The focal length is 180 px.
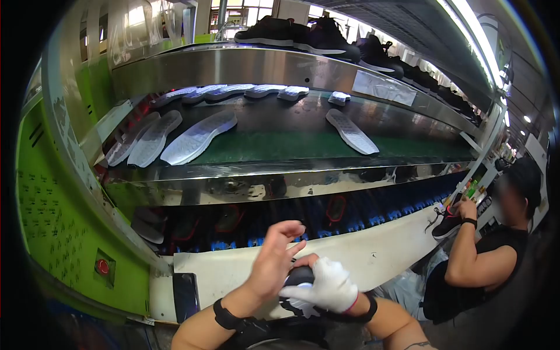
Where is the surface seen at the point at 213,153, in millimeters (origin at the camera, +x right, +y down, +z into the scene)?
(-181, -45, 403)

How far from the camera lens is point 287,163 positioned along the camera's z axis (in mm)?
398

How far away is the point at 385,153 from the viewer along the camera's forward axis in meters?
0.55

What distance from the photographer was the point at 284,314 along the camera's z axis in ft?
1.29

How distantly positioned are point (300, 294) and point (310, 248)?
346 millimetres

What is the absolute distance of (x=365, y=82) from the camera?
15.15 inches

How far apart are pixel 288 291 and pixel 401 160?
51.7cm

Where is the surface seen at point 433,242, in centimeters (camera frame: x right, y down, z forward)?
(76.5, 37.5, 66.6)

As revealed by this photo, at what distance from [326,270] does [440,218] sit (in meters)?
0.83

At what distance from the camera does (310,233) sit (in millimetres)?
695

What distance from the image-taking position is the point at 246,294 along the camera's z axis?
22.1 centimetres

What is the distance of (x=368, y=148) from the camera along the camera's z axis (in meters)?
0.52

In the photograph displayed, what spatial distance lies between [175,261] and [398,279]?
3.158ft

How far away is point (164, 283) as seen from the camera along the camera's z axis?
37.7cm

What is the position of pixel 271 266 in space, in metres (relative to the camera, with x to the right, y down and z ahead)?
(-0.026, 0.131, 0.226)

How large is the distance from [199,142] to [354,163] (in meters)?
0.41

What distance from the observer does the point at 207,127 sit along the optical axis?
470 mm
